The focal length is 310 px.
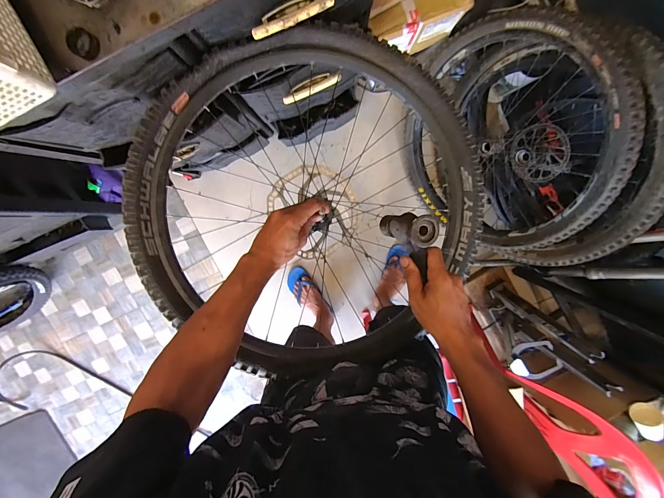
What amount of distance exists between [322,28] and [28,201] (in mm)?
929

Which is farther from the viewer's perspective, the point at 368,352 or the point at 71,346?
the point at 71,346

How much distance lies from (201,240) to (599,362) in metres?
1.605

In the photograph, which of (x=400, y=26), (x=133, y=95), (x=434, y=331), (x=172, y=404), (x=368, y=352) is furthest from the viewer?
(x=400, y=26)

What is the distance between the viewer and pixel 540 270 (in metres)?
1.117

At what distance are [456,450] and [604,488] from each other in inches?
29.43

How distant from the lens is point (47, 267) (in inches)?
51.44

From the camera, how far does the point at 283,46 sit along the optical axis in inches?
21.82

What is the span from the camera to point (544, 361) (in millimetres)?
1211

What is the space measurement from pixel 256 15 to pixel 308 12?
0.081 m

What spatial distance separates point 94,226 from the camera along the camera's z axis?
105.9 cm

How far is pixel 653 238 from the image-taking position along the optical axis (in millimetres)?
822

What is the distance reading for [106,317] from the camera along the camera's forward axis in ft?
4.438

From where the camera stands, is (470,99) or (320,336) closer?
(320,336)

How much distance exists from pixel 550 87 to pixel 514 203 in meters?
0.512

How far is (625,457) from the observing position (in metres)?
0.644

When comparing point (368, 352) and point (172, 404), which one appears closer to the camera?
point (172, 404)

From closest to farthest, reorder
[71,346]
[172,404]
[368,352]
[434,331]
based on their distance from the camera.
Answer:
[172,404], [434,331], [368,352], [71,346]

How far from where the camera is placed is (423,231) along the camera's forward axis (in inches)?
16.49

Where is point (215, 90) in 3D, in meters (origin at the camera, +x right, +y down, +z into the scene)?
(-0.208, -0.284, 0.561)

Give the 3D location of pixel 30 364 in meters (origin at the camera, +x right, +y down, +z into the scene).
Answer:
(-1.324, 0.508, 1.375)

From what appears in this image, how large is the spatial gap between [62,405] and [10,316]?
0.450 m

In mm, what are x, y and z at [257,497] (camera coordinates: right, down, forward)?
(-56, 187, 236)
